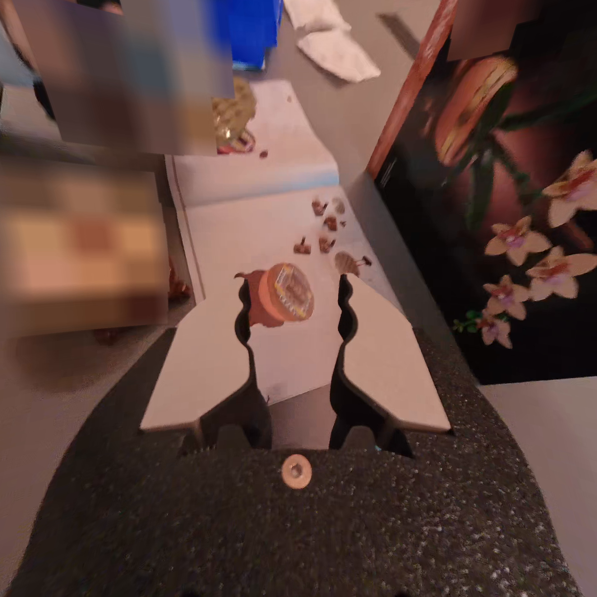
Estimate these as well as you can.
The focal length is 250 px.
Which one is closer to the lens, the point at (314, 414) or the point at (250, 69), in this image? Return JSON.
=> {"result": "point at (314, 414)"}
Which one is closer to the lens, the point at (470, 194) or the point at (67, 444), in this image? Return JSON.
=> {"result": "point at (67, 444)"}
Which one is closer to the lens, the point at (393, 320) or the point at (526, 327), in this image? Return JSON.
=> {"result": "point at (393, 320)"}
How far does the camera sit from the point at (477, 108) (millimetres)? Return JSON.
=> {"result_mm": 170}
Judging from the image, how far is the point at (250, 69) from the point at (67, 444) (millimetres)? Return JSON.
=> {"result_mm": 463}
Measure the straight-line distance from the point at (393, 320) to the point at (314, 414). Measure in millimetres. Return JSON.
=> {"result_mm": 126}
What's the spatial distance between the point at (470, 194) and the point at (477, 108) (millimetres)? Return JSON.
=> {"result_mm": 54}
